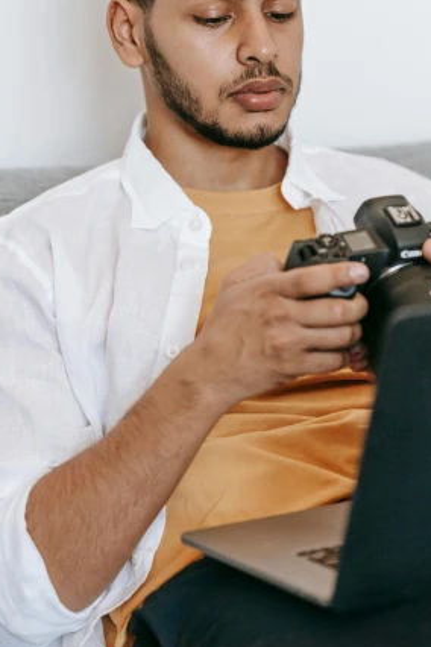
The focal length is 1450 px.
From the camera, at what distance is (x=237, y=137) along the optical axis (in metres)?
1.53

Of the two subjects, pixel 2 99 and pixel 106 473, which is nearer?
pixel 106 473

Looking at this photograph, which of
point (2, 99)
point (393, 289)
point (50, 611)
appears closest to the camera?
point (393, 289)

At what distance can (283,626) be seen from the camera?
1.17 meters

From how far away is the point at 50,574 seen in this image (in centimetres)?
129

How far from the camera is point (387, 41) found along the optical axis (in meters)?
2.18

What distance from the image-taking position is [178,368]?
1237 mm

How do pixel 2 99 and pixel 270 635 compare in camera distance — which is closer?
pixel 270 635

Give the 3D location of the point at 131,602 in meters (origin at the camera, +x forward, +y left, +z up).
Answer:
(1.37, 0.08, -0.26)

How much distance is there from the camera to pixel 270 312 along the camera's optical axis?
1.15 m

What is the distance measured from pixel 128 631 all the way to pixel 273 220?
1.52 ft

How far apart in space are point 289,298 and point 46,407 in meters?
0.33

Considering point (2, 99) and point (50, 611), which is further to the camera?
point (2, 99)

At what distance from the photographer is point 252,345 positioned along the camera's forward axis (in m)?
1.18

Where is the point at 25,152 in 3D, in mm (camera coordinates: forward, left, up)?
(1918, 252, 226)

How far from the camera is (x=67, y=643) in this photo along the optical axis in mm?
1392

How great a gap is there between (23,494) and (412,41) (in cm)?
116

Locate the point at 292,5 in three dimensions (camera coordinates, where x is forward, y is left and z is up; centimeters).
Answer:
(155, -8, 34)

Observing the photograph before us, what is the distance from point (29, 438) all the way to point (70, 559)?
0.41 ft

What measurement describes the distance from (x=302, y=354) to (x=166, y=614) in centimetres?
30

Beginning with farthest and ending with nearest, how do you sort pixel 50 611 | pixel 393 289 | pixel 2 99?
pixel 2 99 → pixel 50 611 → pixel 393 289

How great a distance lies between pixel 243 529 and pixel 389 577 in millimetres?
255

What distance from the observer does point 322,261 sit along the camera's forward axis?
43.8 inches
